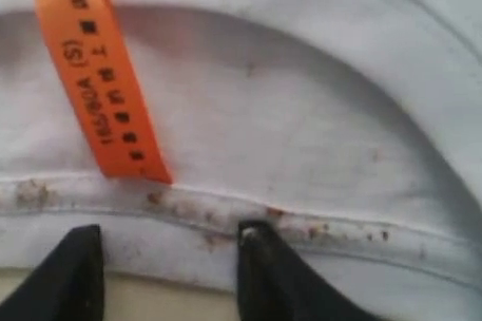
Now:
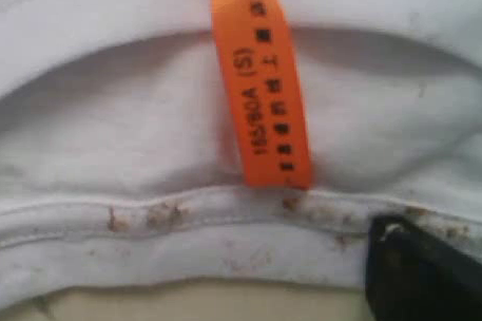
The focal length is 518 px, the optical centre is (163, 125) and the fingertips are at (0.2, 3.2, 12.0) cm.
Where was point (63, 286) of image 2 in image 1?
out of view
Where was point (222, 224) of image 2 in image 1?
[92, 211]
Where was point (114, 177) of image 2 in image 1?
out of view
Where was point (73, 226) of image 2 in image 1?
out of view
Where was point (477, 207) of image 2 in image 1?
[336, 202]
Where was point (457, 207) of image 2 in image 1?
[315, 204]
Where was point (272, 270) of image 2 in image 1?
[144, 265]
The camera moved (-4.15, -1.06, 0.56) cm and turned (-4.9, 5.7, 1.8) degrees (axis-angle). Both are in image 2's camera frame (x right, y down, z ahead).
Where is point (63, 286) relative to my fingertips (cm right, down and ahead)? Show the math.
Match in image 1: out of view, so can't triangulate
Depth by eye ≈ 11.6 cm
Right of the camera = (x - centre x) * depth / focal length = (63 - 163) * 11.6 / 518 = -2.2 cm
Down from the camera = (y - centre y) * depth / focal length = (286 - 125) * 11.6 / 518 = 3.6 cm
From the fingertips = (right, down, depth) - fingertips = (-2.2, 3.6, 11.6) - (0.2, 3.2, 12.0) = (-2.4, 0.4, -0.4) cm
Between the fingers? maybe
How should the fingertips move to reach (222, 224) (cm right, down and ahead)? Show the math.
Match in image 1: (92, 211)
Lens distortion: small
Without the rotation = (92, 211) rotated by (4.9, -5.7, -1.8) degrees = (42, 170)
Disparity in x = 42 - 222 = -180 px
Pixels from centre = 42 - 163 = -121 px
Depth = (focal length * move right - pixels from centre * move ahead) / disparity = (518 * (-4.15) - (-121) * 0.56) / (-180) = (-2149.7 - (-67.76)) / (-180) = -2081.94 / (-180) = 11.6 cm
Right of the camera = (x - centre x) * depth / focal length = (222 - 163) * 11.6 / 518 = 1.3 cm
Down from the camera = (y - centre y) * depth / focal length = (224 - 125) * 11.6 / 518 = 2.2 cm
From the fingertips = (right, down, depth) - fingertips = (1.3, 2.2, 11.6) - (0.2, 3.2, 12.0) = (1.1, -1.0, -0.4) cm
Between the fingers? maybe
